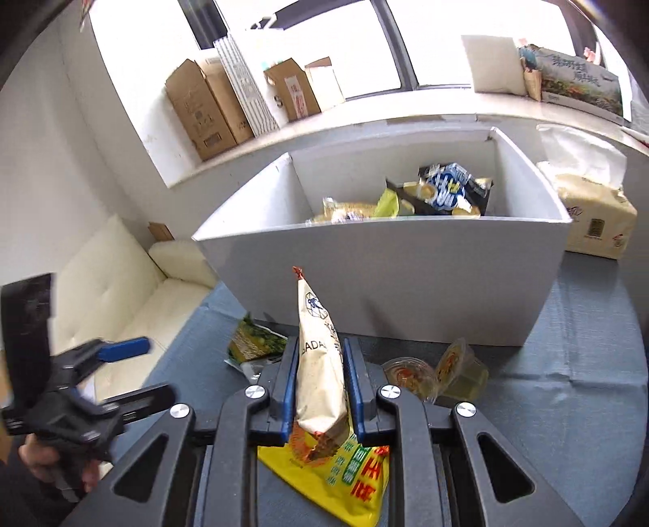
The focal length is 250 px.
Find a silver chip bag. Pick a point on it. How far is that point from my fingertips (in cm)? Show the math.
Where the fingertips would meet: pixel (321, 349), depth ≈ 12.9 cm
Silver chip bag: pixel (321, 401), depth ≈ 7.9 cm
Forward = object depth - fingertip depth = 7.9 - 12.9 = -5.0 cm
Right of the fingertips ≈ -0.1 cm
Down from the fingertips ≈ 0.5 cm
Distance = √(forward² + right² + down²) = √((-5.0)² + (-0.1)² + 0.5²) = 5.0 cm
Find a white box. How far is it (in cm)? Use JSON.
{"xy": [438, 279], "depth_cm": 13.8}
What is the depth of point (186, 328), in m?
0.315
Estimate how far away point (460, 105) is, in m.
0.292
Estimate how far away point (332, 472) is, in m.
0.127
